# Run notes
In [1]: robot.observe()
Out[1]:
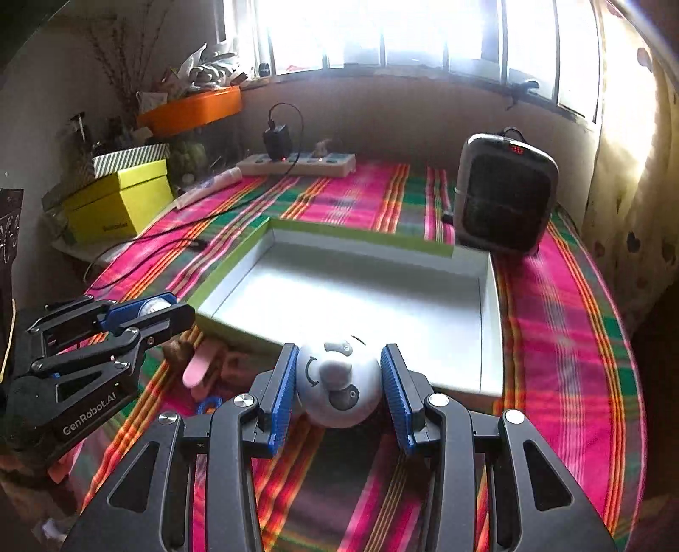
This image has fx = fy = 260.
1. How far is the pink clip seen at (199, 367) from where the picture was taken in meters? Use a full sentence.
The pink clip seen at (199, 367) is at a depth of 0.168 m.
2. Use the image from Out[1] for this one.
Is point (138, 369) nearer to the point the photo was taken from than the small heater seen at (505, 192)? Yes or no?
yes
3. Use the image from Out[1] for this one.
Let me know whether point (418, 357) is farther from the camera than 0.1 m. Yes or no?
yes
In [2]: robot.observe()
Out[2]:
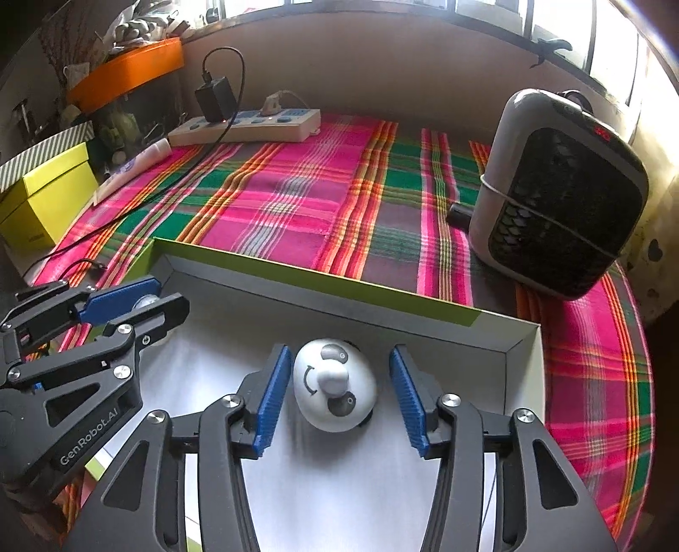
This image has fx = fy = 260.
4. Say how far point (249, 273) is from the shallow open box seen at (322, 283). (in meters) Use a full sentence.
The segment joining point (249, 273) and the shallow open box seen at (322, 283) has a length of 0.044 m.
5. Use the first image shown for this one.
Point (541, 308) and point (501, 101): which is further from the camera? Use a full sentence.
Out of point (541, 308) and point (501, 101), the one further from the camera is point (501, 101).
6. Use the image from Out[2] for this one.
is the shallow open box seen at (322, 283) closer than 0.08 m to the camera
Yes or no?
no
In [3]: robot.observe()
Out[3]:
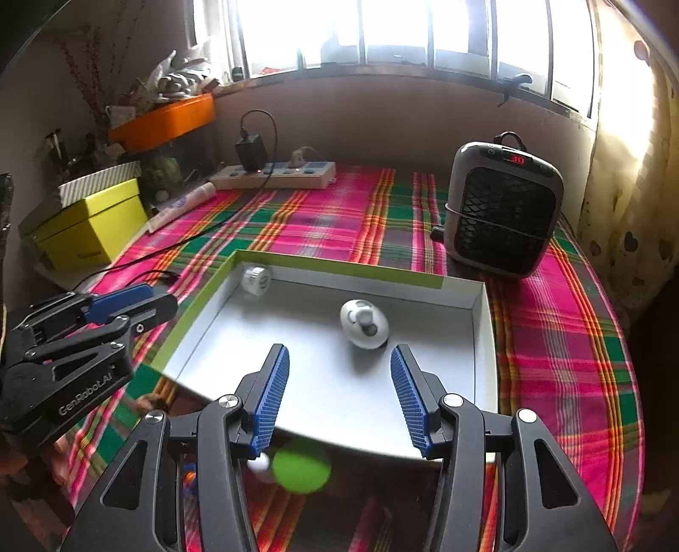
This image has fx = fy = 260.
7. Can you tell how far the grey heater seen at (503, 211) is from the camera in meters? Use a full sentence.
Relative to the camera, the grey heater seen at (503, 211) sits at a depth of 0.201 m.
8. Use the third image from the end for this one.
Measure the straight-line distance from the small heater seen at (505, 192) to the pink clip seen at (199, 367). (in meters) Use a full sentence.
Measured point to point, the small heater seen at (505, 192) and the pink clip seen at (199, 367) are 0.327 m apart.
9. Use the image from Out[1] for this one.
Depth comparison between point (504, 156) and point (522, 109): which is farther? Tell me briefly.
For point (504, 156) versus point (522, 109), the deeper object is point (522, 109).
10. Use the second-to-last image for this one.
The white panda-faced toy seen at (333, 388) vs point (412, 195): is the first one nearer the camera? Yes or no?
yes
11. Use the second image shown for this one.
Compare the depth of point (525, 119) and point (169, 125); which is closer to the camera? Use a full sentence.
In the comparison between point (525, 119) and point (169, 125), the closer to the camera is point (525, 119).
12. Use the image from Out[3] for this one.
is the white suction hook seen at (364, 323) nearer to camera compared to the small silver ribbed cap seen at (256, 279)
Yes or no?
yes
